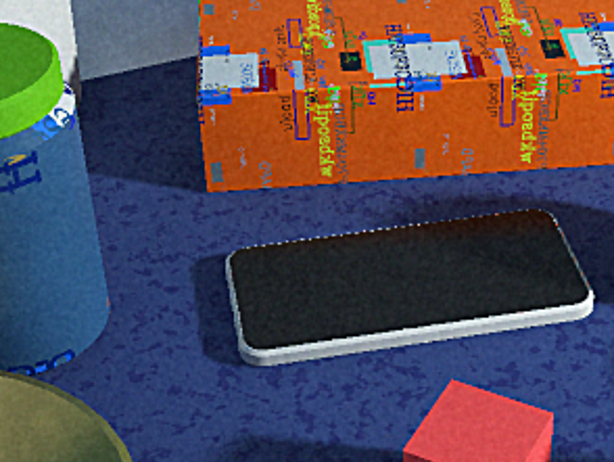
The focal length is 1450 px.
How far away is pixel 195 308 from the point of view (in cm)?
60.1

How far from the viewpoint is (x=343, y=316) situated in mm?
579

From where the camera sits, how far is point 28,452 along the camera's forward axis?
1.719ft

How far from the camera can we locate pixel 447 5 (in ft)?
2.27

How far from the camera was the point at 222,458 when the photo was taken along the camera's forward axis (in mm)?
532

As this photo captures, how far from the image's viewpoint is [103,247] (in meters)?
0.64

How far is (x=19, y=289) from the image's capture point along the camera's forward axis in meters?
0.54

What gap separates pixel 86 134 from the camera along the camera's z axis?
0.71 meters

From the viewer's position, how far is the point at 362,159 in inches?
25.93
